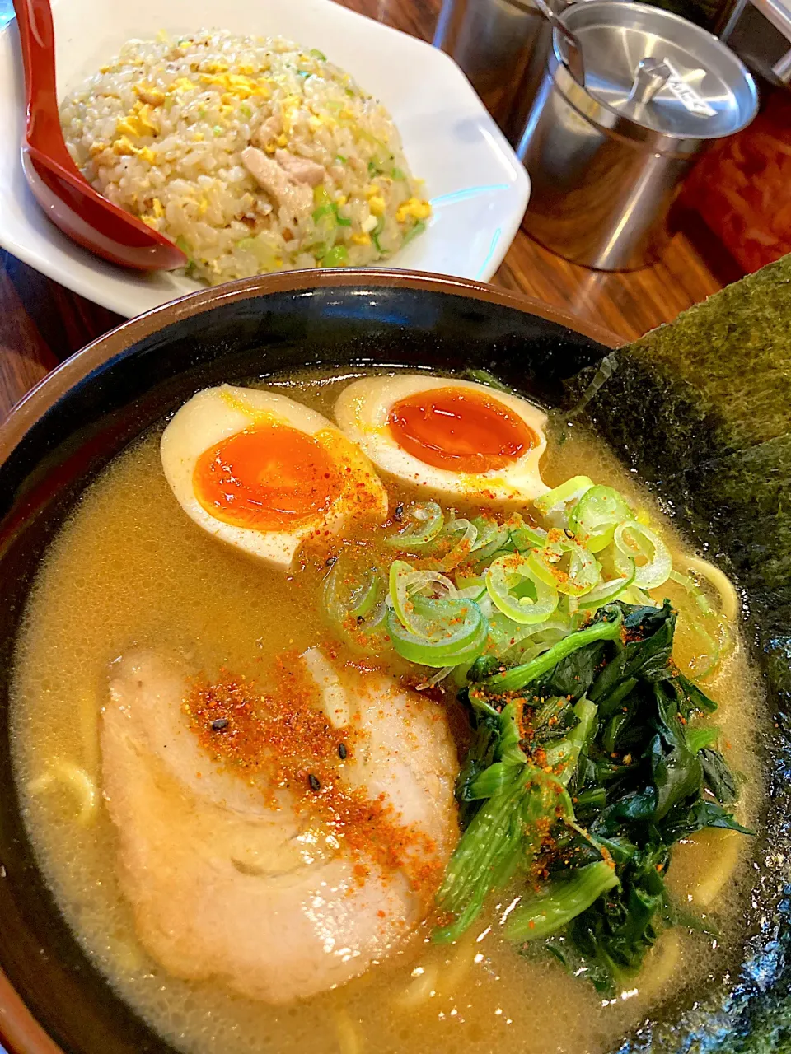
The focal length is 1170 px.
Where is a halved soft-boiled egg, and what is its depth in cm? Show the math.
Location: (266, 471)
Opposite edges: (162, 436), (386, 514)
Apparent size = √((386 - 162)² + (514 - 436)²) = 237 px
Real size ≈ 5.5 cm
Depth = focal length × real size / apparent size = 1170 × 5.5 / 237 = 27.2 cm
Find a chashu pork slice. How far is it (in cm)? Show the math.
Location: (263, 846)
Opposite edges: (111, 813), (446, 858)
Apparent size = √((446 - 111)² + (858 - 813)²) = 338 px
Real size ≈ 6.8 cm
Depth = focal length × real size / apparent size = 1170 × 6.8 / 338 = 23.5 cm
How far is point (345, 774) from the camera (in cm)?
24.5
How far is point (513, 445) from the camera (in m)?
0.295
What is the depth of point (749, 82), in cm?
38.7
